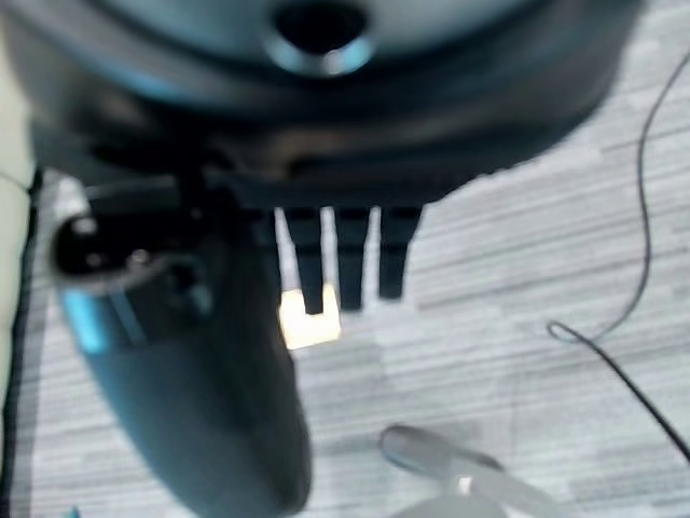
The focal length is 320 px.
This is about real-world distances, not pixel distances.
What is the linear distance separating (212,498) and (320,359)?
0.604 m

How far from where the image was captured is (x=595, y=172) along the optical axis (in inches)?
24.15

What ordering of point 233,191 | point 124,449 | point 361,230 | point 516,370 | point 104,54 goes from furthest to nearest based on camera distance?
point 124,449 > point 516,370 > point 361,230 > point 233,191 > point 104,54

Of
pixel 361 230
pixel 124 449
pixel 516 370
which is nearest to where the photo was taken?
pixel 361 230

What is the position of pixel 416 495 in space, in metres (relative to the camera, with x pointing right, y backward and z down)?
(0.128, -0.568, 0.396)

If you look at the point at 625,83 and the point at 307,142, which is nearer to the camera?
the point at 307,142

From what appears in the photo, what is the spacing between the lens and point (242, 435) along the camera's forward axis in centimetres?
7.5

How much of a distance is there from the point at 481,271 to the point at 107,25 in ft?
2.166

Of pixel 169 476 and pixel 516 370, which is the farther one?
pixel 516 370

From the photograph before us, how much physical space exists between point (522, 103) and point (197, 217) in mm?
60

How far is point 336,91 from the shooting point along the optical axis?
4.9 cm

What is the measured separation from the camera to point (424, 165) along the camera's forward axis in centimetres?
6.2

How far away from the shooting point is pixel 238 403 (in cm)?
7.1

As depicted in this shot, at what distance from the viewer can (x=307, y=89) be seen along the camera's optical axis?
0.159ft

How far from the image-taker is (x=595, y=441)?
0.522 meters

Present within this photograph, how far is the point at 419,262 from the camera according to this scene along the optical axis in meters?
0.665

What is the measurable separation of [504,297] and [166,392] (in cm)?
64.0

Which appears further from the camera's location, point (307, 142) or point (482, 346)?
point (482, 346)

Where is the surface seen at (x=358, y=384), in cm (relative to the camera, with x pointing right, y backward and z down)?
(2.9, -63.9, 22.6)

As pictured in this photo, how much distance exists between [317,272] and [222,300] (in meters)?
0.074

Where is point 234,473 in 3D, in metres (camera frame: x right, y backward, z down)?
(-0.027, -0.080, 0.050)

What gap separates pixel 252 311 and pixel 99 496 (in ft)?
3.210

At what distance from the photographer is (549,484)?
0.525 meters
